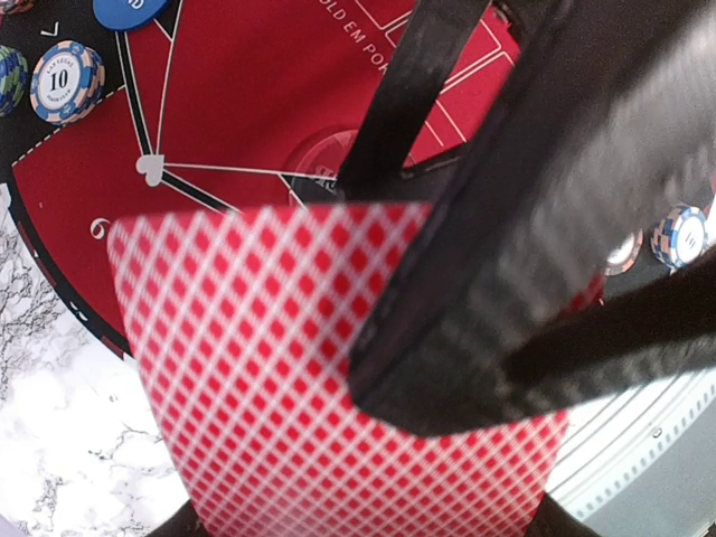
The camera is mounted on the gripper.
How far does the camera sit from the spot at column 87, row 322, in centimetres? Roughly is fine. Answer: 17 centimetres
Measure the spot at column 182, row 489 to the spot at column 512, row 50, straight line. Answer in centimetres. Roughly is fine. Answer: 33 centimetres
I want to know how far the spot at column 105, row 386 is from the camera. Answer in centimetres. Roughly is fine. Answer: 19 centimetres
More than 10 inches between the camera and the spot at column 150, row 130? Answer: no
